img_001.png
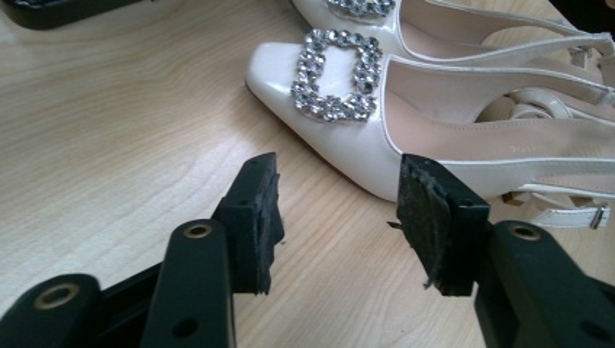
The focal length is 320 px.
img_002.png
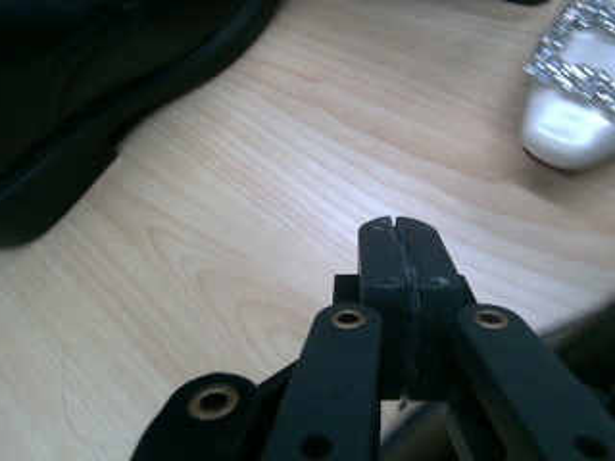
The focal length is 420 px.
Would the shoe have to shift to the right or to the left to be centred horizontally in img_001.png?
Left

